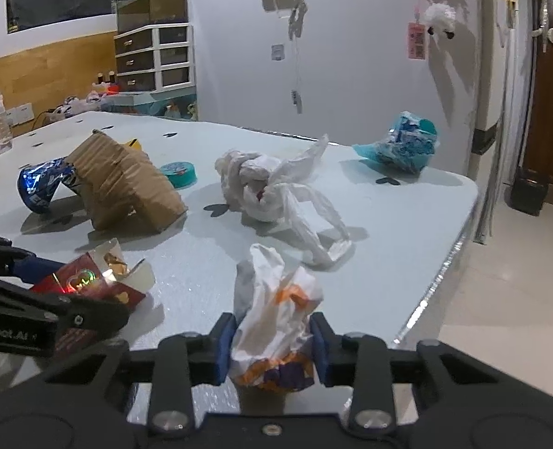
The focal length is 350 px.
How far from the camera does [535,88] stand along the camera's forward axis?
2.014 metres

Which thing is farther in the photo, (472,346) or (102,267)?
(472,346)

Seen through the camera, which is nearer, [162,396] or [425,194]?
[162,396]

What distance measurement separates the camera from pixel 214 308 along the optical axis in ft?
0.706

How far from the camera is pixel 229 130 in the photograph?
0.615m

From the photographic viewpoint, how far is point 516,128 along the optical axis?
202.2cm

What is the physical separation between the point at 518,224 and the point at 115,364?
7.485ft

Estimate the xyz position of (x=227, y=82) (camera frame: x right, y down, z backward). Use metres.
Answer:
(-0.201, -0.582, -1.328)

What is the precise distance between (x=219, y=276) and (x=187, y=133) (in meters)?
0.459

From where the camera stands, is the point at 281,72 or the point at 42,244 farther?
the point at 281,72

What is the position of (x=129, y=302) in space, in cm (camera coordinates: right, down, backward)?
(-9.4, 4.9, -20.4)

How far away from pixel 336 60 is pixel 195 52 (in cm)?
70.1

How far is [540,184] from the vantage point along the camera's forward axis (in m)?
1.794

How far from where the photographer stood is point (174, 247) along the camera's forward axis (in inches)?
11.09

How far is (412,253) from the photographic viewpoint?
25.6 centimetres

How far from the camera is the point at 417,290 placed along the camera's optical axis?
0.218 metres

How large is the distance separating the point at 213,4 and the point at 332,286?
1378mm

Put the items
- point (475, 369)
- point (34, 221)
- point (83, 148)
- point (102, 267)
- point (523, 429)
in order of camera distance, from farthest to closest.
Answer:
1. point (34, 221)
2. point (83, 148)
3. point (102, 267)
4. point (475, 369)
5. point (523, 429)

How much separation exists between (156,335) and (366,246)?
17.1 cm

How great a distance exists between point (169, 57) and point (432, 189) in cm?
130.2

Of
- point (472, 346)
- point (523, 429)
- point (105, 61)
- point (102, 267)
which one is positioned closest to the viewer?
point (523, 429)

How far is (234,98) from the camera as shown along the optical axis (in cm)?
134.2

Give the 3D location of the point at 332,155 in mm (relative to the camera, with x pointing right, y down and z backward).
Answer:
(77, -96, -469)
